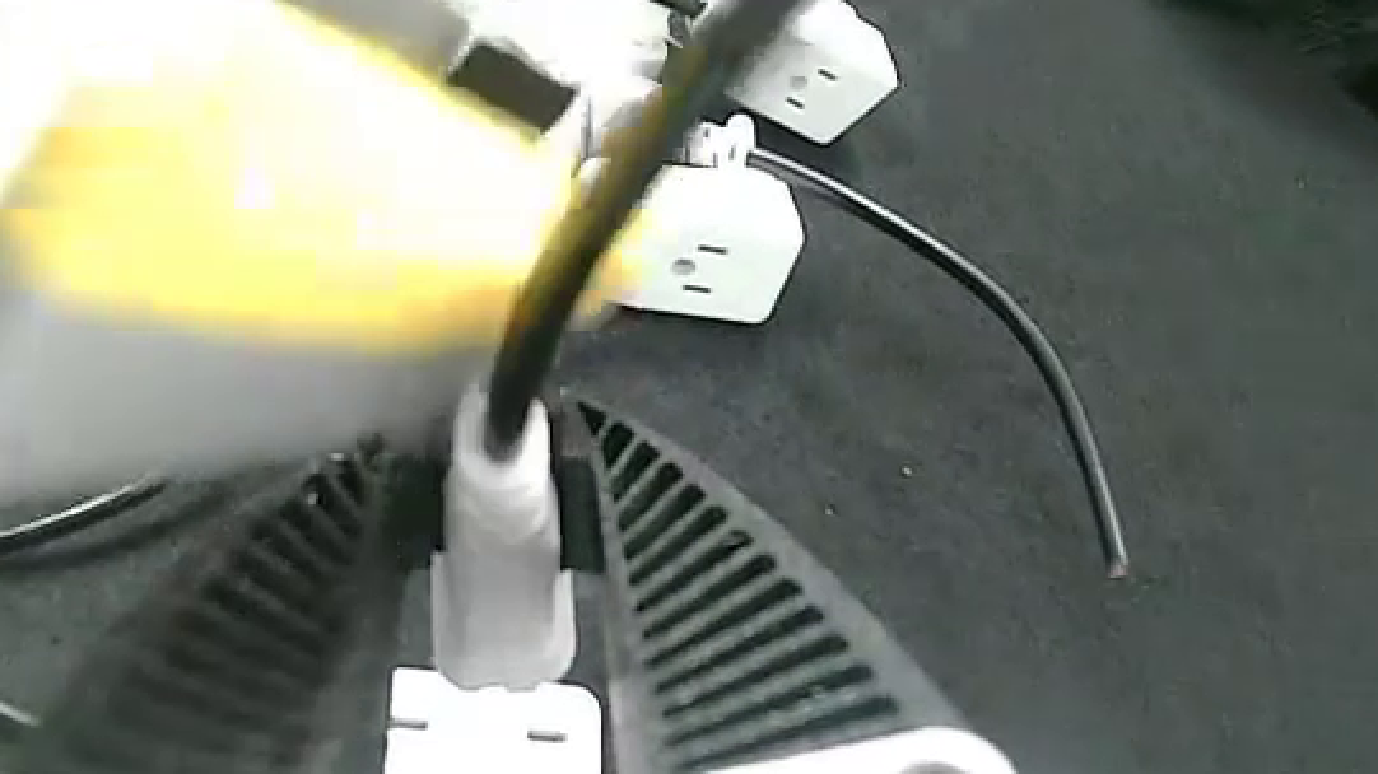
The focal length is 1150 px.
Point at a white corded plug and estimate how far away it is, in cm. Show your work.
Position in the image: (503, 589)
Endpoints: (444, 537), (559, 537)
Size in pixels = 559 − 444 = 115 px
Real size ≈ 1.2 cm
Depth = focal length × real size / size in pixels = 1150 × 1.2 / 115 = 12.0 cm
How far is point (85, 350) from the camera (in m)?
0.067
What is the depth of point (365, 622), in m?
0.097
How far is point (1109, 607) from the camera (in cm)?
24.5
